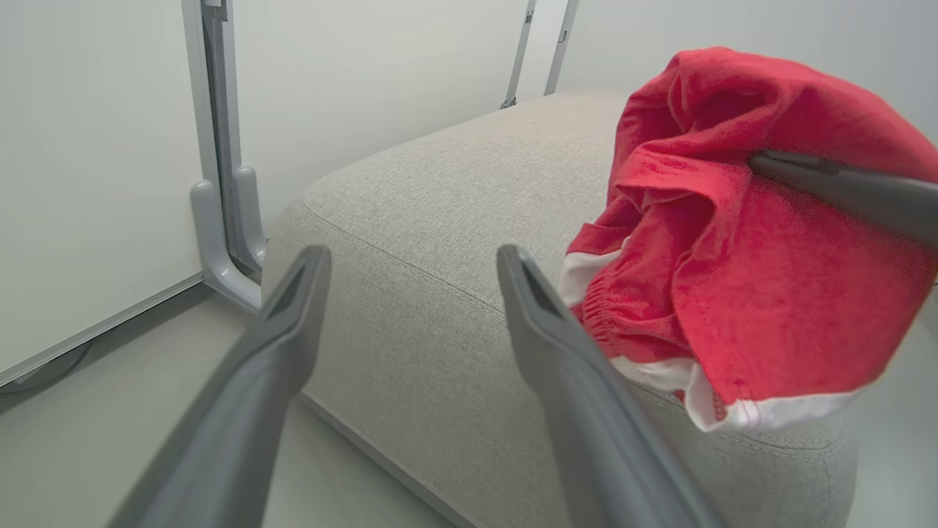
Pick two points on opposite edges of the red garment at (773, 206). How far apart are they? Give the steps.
True span ~ 12.8 cm
Edge pixels: (691, 415), (826, 75)
Apparent span = sqrt((826 - 691)**2 + (415 - 75)**2) = 366 px
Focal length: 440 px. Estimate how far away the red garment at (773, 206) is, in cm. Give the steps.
Depth = focal length * true span / apparent span = 440 * 12.8 / 366 = 15.4 cm
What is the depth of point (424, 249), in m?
0.400
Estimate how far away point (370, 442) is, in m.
0.476
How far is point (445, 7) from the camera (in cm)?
101.9
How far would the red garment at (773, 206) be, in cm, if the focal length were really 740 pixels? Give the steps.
Depth = focal length * true span / apparent span = 740 * 12.8 / 366 = 25.9 cm
